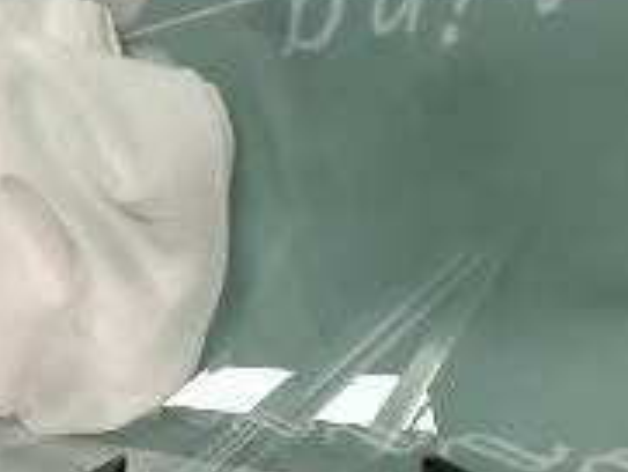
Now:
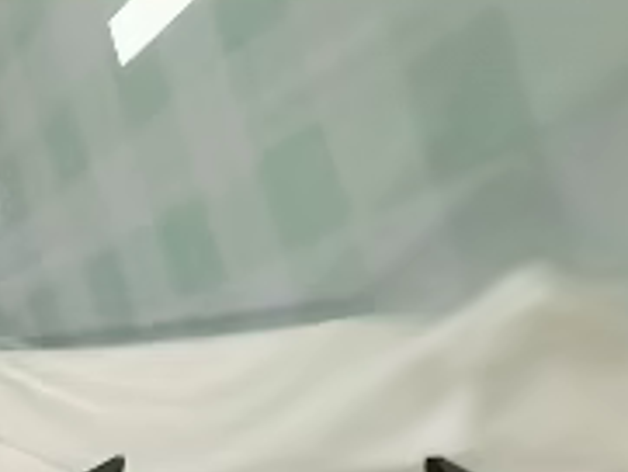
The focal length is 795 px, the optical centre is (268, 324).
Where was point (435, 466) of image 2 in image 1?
on the gripper
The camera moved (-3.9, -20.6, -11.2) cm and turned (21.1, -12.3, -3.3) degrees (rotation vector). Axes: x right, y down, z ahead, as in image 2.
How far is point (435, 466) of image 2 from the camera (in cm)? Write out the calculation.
Match in image 1: it moves with the camera, so can't triangulate
Depth ≈ 19.3 cm
